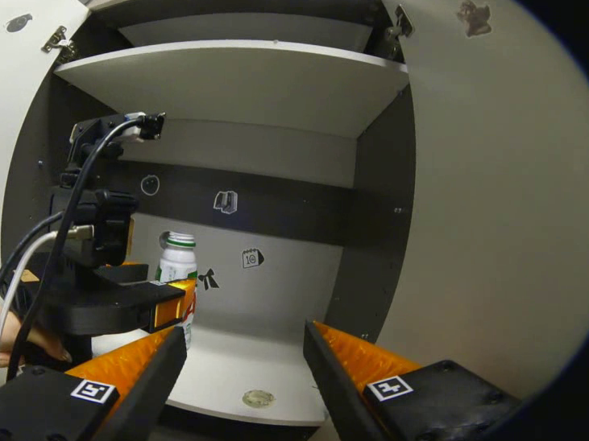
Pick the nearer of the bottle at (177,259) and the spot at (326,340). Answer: The spot at (326,340)
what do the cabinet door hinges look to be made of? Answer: Metal
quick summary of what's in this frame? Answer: A gripper with black and orange fingers is in front of an open cabinet with stickers on its back panel, and a white bottle with a green cap stands at the left next to a second black device.
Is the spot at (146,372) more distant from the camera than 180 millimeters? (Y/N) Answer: N
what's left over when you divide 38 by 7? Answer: The remainder is 3.
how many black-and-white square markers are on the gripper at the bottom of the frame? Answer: There are two square markers.
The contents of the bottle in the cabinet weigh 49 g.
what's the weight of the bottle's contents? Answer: The bottle's contents weigh 49 g.
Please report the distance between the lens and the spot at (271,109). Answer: 370 millimeters
